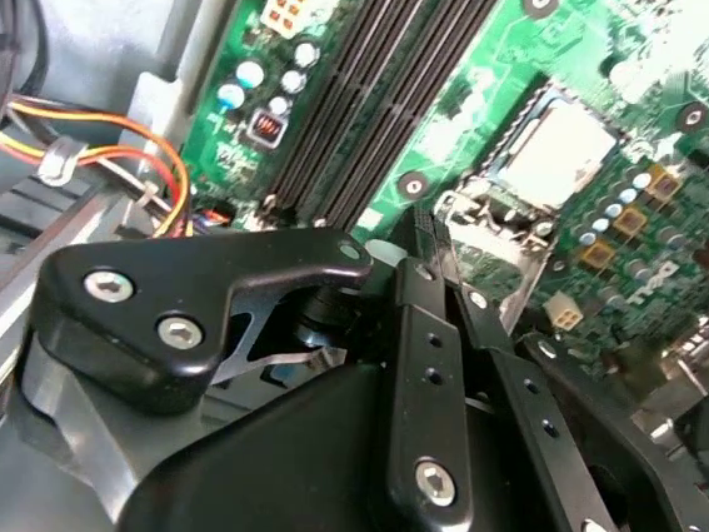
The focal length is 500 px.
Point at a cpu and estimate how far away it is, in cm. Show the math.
Pixel: (562, 149)
Endpoints: (518, 197), (593, 118)
Span in pixels = √((593 - 518)² + (197 - 118)²) = 109 px
Actual span ≈ 3.8 cm
Depth = focal length · actual span / span in pixels = 500 · 3.8 / 109 = 17.4 cm
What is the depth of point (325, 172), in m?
0.182
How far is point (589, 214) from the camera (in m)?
0.200
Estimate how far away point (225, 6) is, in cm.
16.0
